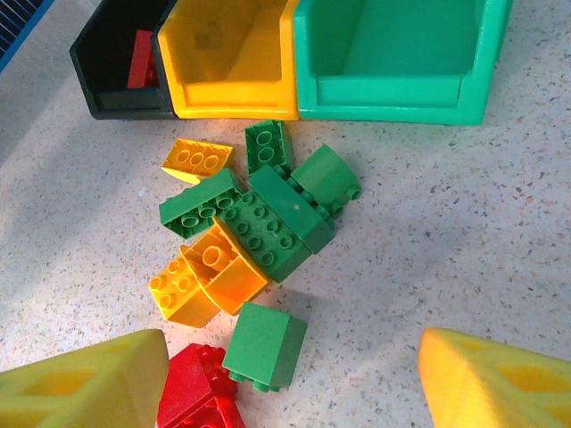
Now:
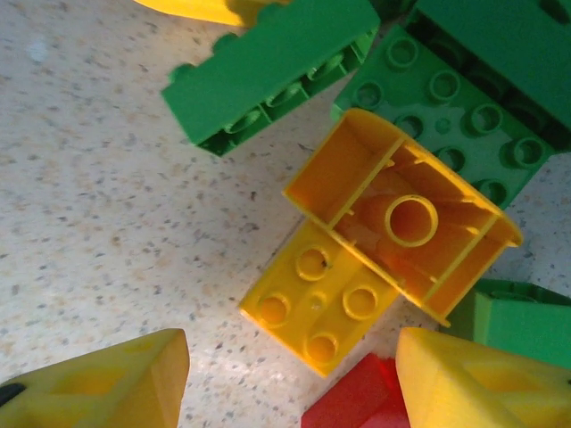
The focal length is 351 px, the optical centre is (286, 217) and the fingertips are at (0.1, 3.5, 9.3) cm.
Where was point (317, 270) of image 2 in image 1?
[173, 269]
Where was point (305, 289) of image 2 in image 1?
[168, 277]
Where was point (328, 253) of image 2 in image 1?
[179, 264]
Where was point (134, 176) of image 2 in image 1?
[152, 244]
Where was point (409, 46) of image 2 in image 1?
[249, 196]
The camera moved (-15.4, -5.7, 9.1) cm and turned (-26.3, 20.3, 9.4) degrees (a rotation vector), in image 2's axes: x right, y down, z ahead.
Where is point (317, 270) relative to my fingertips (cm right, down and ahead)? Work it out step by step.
Same point in image 1: (173, 269)
Lens distortion: small
Without the rotation = (173, 269) rotated by (26.3, -20.3, -9.4) degrees = (1, 131)
Shift in x = 1 - 317 = -316 px
Pixels from centre = 1 - 286 = -285 px
Depth = (focal length × move right - pixels from centre × move ahead) / shift = (351 × (-15.4) - (-285) × 9.1) / (-316) = (-5405.4 - (-2593.5)) / (-316) = -2811.9 / (-316) = 8.9 cm
Right of the camera = (x - centre x) × depth / focal length = (317 - 286) × 8.9 / 351 = 0.8 cm
Down from the camera = (y - centre y) × depth / focal length = (270 - 217) × 8.9 / 351 = 1.3 cm
From the fingertips = (right, down, depth) - fingertips = (0.8, 1.3, 8.9) - (0.1, 3.5, 9.3) = (0.7, -2.2, -0.4) cm
Would the fingertips close on that exact spot? no
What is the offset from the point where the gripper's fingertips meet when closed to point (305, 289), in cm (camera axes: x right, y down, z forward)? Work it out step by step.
Same point in image 1: (168, 277)
Lens distortion: small
Without the rotation = (168, 277) rotated by (26.3, -20.3, -9.4) degrees = (-2, 142)
Shift in x = -2 - 305 = -307 px
Pixels from centre = -2 - 286 = -288 px
Depth = (focal length × move right - pixels from centre × move ahead) / shift = (351 × (-15.4) - (-288) × 9.1) / (-307) = (-5405.4 - (-2620.8)) / (-307) = -2784.6 / (-307) = 9.1 cm
Right of the camera = (x - centre x) × depth / focal length = (305 - 286) × 9.1 / 351 = 0.5 cm
Down from the camera = (y - centre y) × depth / focal length = (289 - 217) × 9.1 / 351 = 1.9 cm
From the fingertips = (right, down, depth) - fingertips = (0.5, 1.9, 9.1) - (0.1, 3.5, 9.3) = (0.4, -1.6, -0.2) cm
Would the fingertips close on that exact spot? maybe
